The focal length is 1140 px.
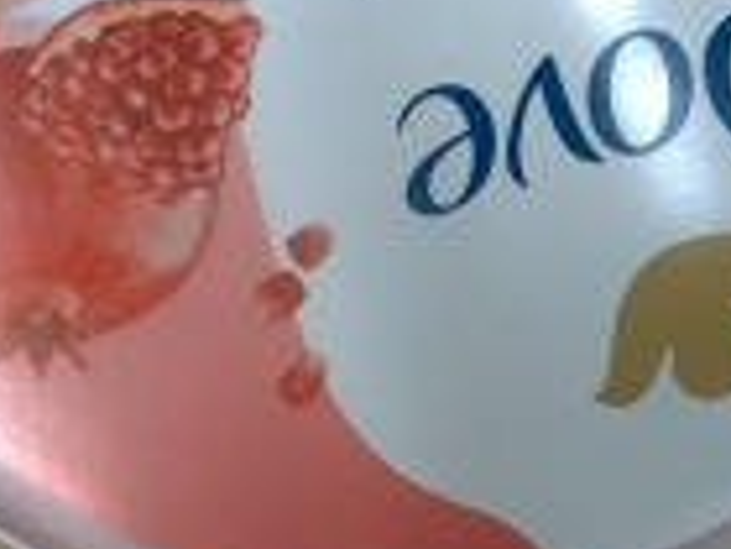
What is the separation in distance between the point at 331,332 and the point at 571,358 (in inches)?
0.54

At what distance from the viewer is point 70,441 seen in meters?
0.06

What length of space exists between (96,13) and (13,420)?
0.02 meters

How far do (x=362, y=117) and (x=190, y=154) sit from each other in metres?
0.01

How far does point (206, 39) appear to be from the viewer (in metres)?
0.07

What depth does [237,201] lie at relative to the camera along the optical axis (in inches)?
2.57

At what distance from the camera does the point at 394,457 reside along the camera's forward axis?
2.54 inches

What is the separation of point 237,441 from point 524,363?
0.67 inches

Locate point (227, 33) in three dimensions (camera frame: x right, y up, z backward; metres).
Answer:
(-0.008, 0.014, -0.066)

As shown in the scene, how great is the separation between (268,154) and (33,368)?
18mm

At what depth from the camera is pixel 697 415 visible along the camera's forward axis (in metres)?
0.07

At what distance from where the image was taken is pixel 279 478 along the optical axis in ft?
0.21

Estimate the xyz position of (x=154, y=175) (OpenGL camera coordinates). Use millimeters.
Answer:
(-12, 6, -65)

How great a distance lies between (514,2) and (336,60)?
1.1cm

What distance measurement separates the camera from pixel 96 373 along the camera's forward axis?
0.209 ft

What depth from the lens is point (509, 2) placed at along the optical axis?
0.225 feet

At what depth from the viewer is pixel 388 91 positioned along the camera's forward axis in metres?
0.07

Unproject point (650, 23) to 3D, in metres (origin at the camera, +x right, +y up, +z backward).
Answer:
(0.016, 0.014, -0.069)
